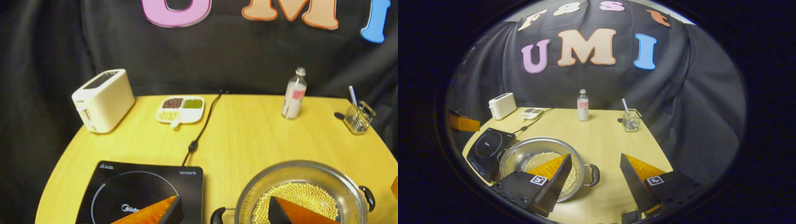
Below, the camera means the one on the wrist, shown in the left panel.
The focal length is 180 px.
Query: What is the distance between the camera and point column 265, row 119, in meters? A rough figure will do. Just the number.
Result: 0.56
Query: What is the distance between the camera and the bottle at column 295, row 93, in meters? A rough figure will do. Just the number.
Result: 0.48
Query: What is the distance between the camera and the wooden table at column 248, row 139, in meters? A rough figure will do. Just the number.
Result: 0.48
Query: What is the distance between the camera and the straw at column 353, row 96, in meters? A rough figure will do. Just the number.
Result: 0.43
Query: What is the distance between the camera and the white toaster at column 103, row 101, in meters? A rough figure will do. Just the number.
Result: 0.51
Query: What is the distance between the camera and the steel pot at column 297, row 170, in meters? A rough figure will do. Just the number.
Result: 0.30
